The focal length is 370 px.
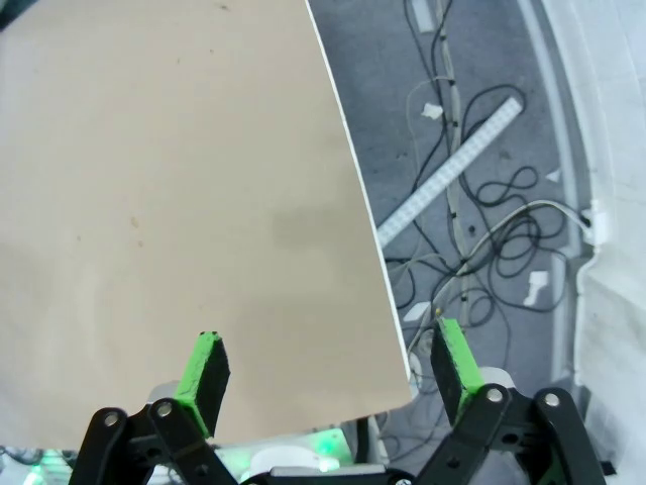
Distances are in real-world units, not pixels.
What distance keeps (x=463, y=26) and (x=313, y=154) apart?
3.930ft

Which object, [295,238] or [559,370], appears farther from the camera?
[559,370]

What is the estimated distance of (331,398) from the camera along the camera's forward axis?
400 mm

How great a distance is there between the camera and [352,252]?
1.154 ft

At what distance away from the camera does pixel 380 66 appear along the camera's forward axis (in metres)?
1.152

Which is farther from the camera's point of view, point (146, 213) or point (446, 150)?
point (446, 150)

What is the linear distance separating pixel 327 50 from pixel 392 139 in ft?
1.280

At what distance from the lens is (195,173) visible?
1.067 ft

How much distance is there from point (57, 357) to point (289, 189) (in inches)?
14.86

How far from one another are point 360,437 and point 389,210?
84.6cm

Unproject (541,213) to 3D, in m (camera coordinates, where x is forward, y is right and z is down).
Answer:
(1.299, 0.881, -0.148)

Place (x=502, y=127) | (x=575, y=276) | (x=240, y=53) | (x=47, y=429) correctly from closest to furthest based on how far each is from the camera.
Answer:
(x=240, y=53), (x=47, y=429), (x=502, y=127), (x=575, y=276)

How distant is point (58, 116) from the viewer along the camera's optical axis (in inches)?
11.88

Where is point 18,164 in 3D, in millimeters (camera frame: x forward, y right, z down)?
(312, -355, -100)

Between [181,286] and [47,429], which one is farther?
[47,429]

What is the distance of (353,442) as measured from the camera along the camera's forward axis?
0.609 metres

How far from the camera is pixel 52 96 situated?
29.5 cm

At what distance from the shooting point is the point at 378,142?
48.20 inches

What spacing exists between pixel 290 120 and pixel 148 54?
159 millimetres

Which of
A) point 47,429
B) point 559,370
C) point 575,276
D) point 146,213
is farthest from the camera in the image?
point 559,370

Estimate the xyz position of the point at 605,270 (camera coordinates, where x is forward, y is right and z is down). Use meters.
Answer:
(1.160, 1.127, 0.079)

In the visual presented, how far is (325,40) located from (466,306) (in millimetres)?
1141

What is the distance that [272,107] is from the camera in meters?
0.312
